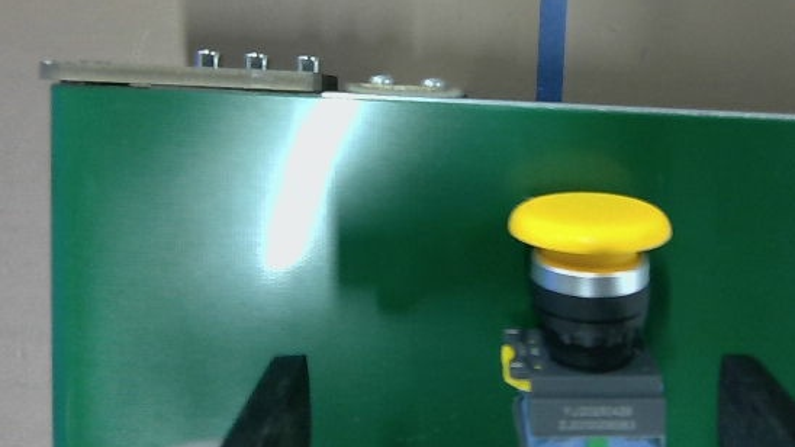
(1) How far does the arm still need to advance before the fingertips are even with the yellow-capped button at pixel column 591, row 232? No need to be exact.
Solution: Roughly 2 centimetres
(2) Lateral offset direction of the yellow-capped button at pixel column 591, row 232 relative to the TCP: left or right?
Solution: Right
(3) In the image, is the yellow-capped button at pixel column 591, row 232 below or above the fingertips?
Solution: Above
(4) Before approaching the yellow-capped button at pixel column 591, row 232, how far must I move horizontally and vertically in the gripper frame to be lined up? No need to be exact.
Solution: Right: 2 centimetres; up: 3 centimetres
